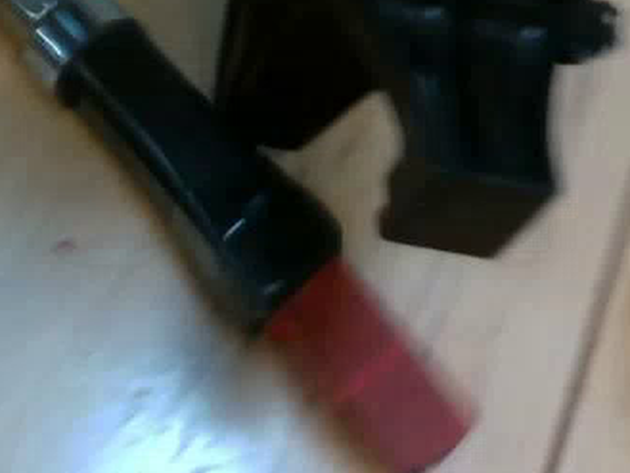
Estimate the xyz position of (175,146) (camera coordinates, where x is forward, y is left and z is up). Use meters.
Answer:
(0.248, 0.030, 0.019)

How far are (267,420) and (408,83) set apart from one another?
11.7 cm

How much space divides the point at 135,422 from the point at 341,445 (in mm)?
47

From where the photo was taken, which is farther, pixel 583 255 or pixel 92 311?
pixel 583 255

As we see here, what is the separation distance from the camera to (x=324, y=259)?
0.818 feet

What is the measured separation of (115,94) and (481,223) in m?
0.109

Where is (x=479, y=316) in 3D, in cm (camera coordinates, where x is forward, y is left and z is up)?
(28.3, -3.9, -1.9)

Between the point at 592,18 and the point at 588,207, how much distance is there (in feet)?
0.402

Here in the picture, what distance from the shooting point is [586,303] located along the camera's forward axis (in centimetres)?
29.1

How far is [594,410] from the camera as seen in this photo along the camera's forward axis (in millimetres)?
283

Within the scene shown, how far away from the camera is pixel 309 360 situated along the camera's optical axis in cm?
25.7

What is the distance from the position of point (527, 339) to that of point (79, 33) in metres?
0.128

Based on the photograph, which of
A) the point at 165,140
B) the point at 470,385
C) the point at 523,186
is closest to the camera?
the point at 523,186

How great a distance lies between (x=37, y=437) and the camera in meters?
0.249

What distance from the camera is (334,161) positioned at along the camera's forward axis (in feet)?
0.941

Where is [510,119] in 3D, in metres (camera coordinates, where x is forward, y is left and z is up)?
(0.168, -0.028, 0.017)

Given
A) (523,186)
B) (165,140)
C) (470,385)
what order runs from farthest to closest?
(470,385)
(165,140)
(523,186)

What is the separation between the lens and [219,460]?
257mm

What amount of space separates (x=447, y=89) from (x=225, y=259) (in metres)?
0.089

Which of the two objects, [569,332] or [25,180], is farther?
[569,332]

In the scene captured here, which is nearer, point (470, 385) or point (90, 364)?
point (90, 364)

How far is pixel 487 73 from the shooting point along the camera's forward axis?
171 mm

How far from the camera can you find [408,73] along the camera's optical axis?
16.8 centimetres
